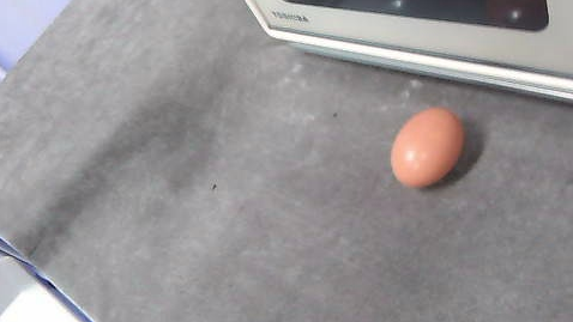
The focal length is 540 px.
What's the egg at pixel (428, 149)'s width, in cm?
6 centimetres, roughly.
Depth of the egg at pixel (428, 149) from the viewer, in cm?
That's 35 centimetres.
